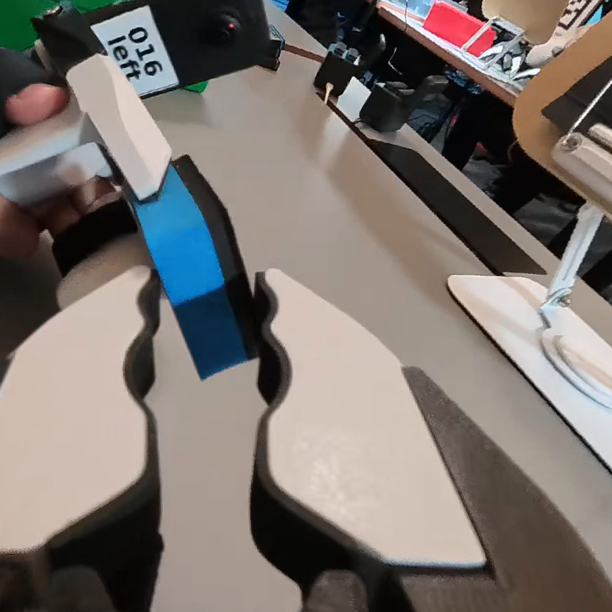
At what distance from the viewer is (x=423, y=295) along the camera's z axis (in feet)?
1.469

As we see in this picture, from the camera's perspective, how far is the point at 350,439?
0.083m

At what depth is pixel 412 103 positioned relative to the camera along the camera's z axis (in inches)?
28.58

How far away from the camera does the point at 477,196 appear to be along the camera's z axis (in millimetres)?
740

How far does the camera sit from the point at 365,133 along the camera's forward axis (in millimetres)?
706

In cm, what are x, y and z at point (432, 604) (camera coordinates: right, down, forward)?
(1.3, 3.4, 6.3)

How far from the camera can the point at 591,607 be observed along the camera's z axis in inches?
2.64

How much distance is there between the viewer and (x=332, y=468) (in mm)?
78

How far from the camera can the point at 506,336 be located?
45.6 centimetres

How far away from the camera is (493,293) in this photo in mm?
510

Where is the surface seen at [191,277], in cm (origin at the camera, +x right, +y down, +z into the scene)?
(-3.0, -0.8, 12.7)
